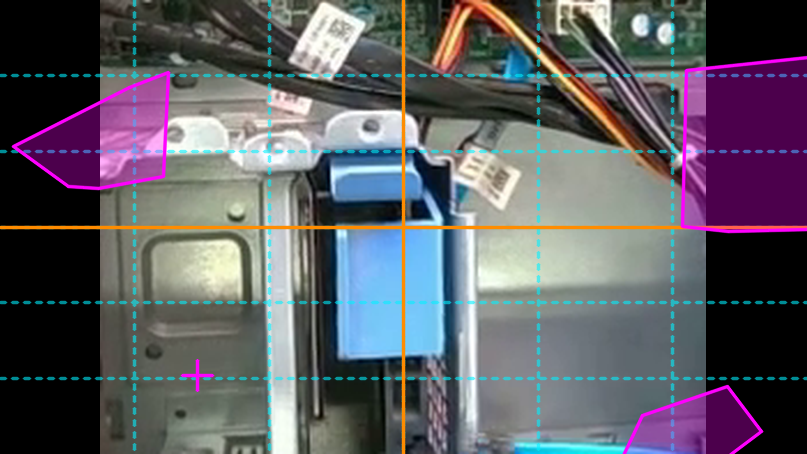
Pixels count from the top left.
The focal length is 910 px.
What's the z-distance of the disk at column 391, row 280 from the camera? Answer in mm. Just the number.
177

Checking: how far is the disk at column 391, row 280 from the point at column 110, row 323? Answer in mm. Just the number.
179

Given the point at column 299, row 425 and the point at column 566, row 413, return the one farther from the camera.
point at column 566, row 413

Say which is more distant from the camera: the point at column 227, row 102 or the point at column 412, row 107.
point at column 227, row 102

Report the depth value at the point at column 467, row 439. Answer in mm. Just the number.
193

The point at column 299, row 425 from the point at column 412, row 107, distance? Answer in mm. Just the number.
101

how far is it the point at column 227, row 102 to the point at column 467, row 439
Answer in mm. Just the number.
166

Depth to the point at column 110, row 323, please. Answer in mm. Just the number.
323

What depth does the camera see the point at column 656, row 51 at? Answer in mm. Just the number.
322

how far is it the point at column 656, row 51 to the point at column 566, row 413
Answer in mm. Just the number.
141

